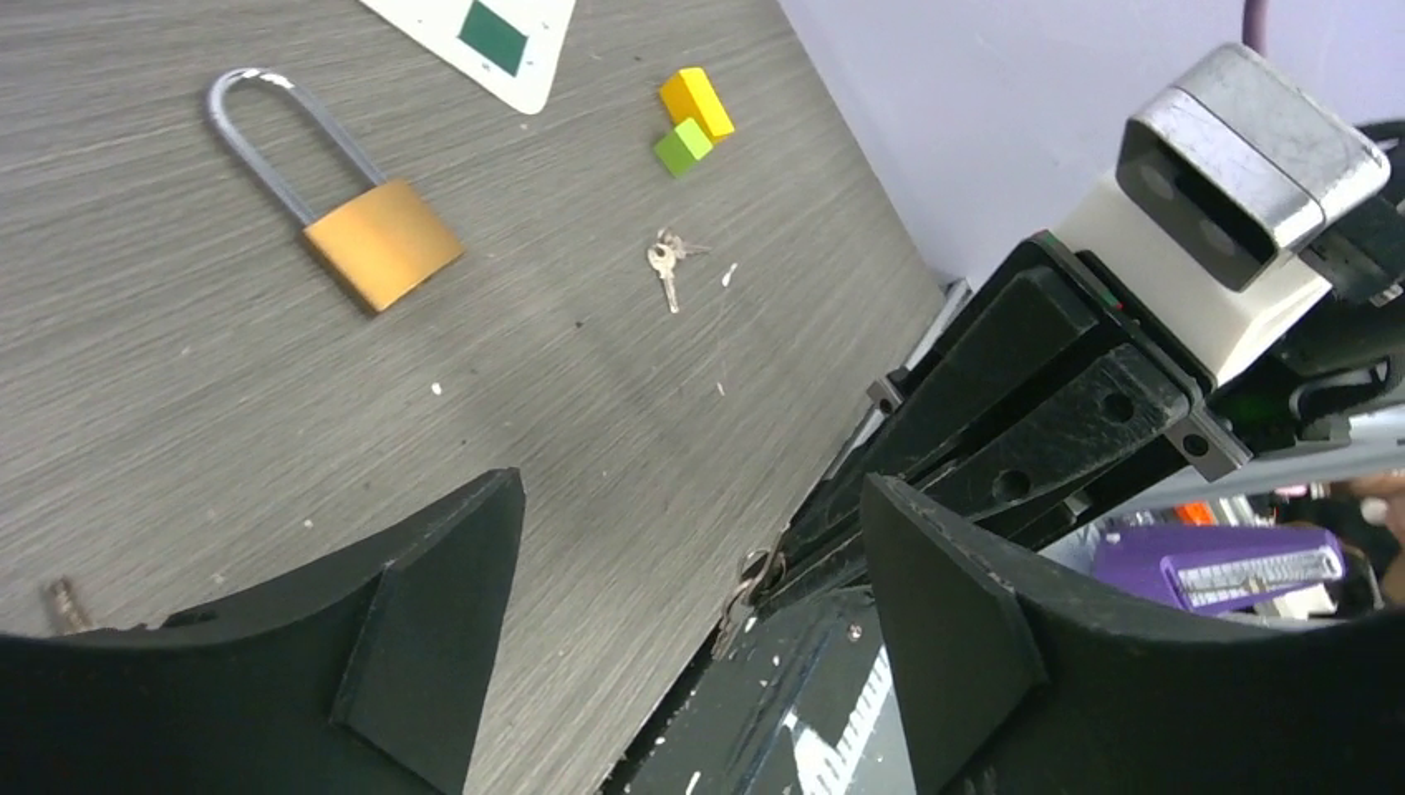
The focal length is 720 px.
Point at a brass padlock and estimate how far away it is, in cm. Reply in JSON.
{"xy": [383, 239], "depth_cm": 31.5}
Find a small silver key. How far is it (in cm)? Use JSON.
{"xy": [660, 252], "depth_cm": 45.6}
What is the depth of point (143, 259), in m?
0.264
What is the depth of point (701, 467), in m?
0.427
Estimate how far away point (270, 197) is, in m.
0.303
